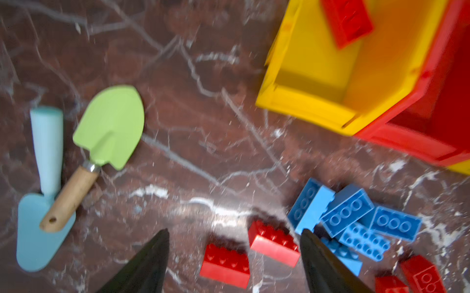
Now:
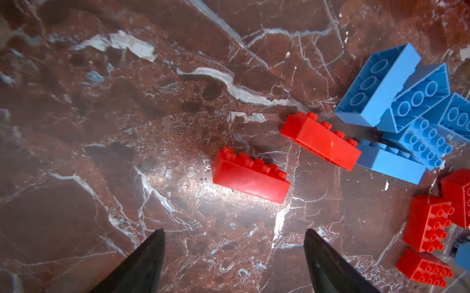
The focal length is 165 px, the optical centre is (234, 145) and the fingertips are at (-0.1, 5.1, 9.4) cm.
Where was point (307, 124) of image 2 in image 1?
[256, 239]
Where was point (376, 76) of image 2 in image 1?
[308, 199]
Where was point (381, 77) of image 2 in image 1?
[310, 202]
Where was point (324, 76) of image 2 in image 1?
[275, 195]
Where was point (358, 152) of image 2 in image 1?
[296, 255]
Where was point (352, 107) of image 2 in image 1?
[294, 220]
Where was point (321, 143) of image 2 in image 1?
[268, 251]
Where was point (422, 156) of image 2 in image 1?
[363, 251]
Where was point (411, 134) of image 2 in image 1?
[348, 235]
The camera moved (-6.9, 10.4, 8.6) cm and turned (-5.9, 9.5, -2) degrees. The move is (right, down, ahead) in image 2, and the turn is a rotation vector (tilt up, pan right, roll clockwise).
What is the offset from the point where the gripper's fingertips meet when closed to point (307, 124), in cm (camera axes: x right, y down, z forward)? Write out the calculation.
Match in image 1: (256, 239)
Lens distortion: small, but non-square pixels can throw off triangulation
Estimated depth ≈ 13.2 cm
Right of the camera = (x - centre x) * depth / focal length = (307 - 234) * 13.2 / 165 = 5.8 cm
Down from the camera = (y - centre y) * depth / focal length = (124 - 145) * 13.2 / 165 = -1.7 cm
Offset = (right, down, depth) - fingertips = (5.8, -1.7, 13.2) - (-0.1, 5.1, 9.4) = (5.9, -6.8, 3.8) cm
Would closing now pinch that exact spot? no
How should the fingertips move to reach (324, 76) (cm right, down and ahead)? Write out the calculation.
Match in image 1: (275, 195)
Lens distortion: small, but non-square pixels can throw off triangulation
Estimated depth ≈ 15.7 cm
Right of the camera ≈ 8.6 cm
Down from the camera ≈ -6.2 cm
Offset = (right, down, depth) - fingertips = (8.6, -6.2, 15.7) - (-0.1, 5.1, 9.4) = (8.7, -11.3, 6.3) cm
Would closing now pinch that exact spot? no
